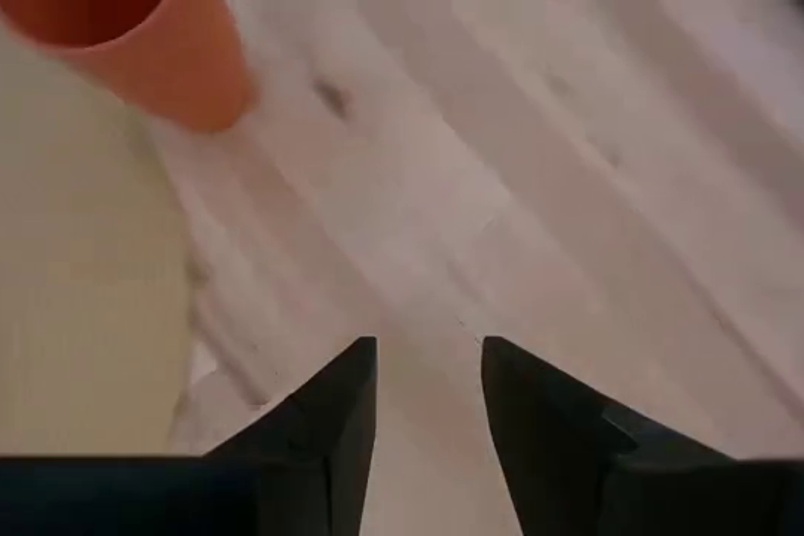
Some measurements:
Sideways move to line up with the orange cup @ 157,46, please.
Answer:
left: 95 mm
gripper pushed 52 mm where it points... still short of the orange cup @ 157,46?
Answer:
yes
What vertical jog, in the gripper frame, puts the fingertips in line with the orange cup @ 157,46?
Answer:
up: 71 mm
